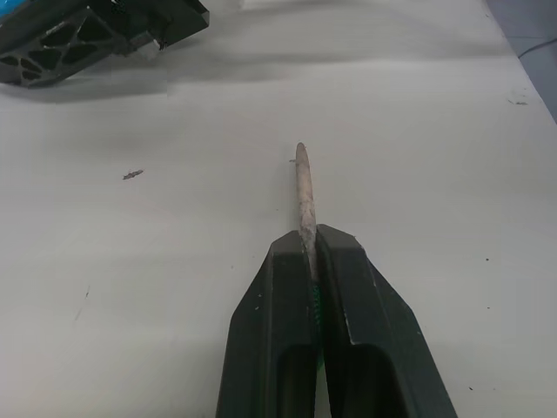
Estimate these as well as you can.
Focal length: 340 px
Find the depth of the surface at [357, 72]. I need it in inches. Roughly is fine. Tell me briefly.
Estimated at 6 inches.
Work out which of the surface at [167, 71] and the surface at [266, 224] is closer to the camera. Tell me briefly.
The closer one is the surface at [266, 224].
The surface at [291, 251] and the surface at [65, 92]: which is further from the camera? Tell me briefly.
That would be the surface at [65, 92].
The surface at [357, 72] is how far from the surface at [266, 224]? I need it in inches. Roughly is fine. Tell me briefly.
~4 inches
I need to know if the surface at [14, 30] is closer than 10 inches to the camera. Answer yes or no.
Yes.
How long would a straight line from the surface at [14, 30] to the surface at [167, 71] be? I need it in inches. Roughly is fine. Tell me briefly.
It's about 2 inches.
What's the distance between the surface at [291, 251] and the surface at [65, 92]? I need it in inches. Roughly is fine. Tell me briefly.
About 6 inches, straight-line.
